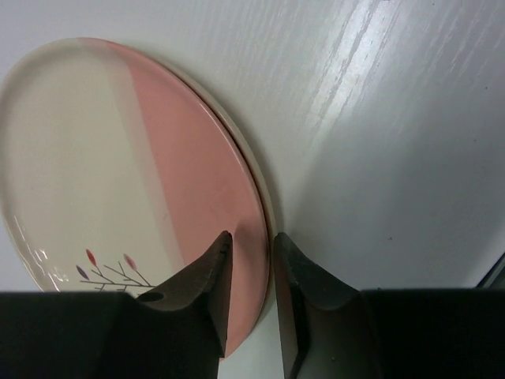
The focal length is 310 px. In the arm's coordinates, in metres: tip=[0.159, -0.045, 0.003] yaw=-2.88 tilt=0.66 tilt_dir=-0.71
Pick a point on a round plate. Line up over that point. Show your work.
Round plate: at (118, 158)
Spot straight below the gripper: (259, 232)
Offset right in the image: about -0.091 m
Offset up in the image: about 0.031 m
Image right, in the arm's axes = (cos(yaw), sin(yaw)) = (cos(-2.88), sin(-2.88)) = (-0.966, -0.259)
Image up, in the arm's axes = (-sin(yaw), cos(yaw)) = (0.259, -0.966)
Move = offset right * image right + offset up * image up = -0.091 * (-0.966, -0.259) + 0.031 * (0.259, -0.966) = (0.096, -0.006) m
Goal = tip + move = (0.159, -0.045) + (0.096, -0.006) = (0.255, -0.051) m
Distance to move = sqrt(0.096^2 + (-0.006)^2) = 0.096 m
Lined up before moving (within 0.02 m)? 0.096 >= 0.02, so no
